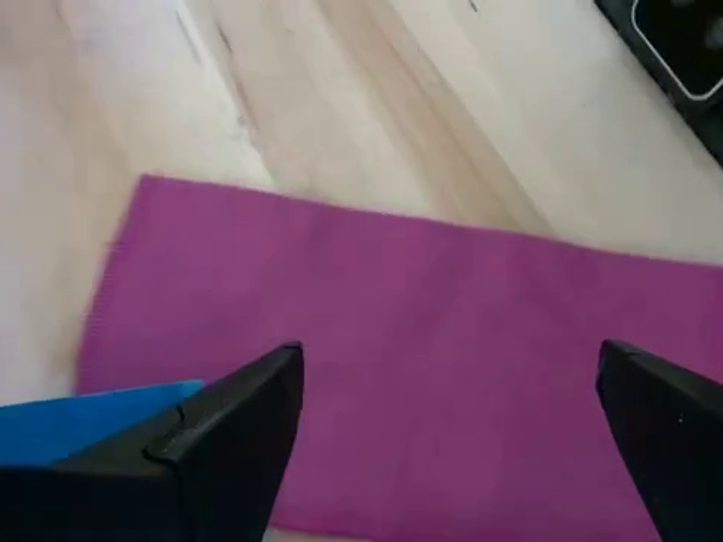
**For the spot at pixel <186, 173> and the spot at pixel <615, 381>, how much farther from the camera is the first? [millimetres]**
80

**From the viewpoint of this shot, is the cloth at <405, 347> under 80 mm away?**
nope

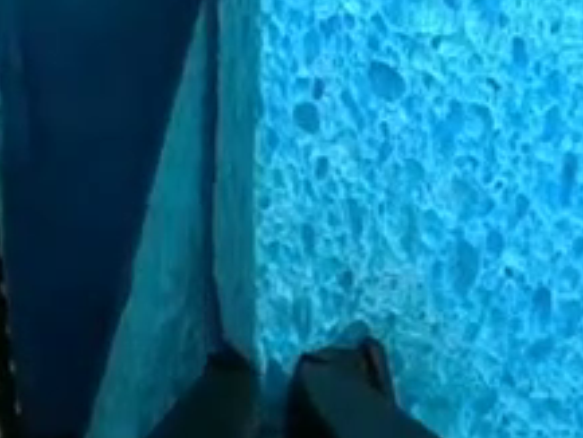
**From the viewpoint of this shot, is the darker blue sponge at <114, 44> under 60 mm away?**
nope

